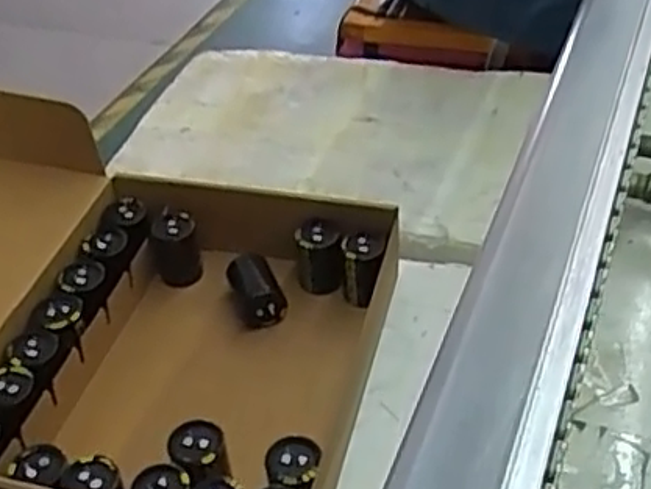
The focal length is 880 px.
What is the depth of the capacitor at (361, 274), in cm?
68.1
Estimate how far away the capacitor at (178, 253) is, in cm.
71.7
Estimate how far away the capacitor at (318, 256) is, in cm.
69.7
